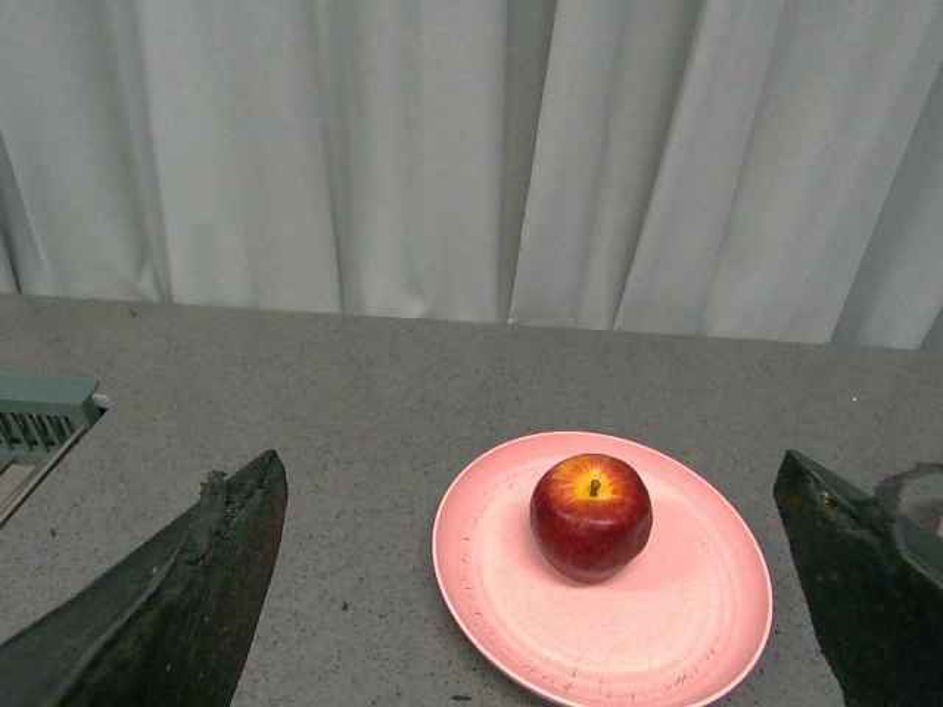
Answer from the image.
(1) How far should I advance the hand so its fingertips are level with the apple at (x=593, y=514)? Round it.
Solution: 19 cm ahead.
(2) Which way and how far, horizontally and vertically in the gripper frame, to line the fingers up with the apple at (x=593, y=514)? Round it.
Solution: It's 7 cm to the right and 20 cm down.
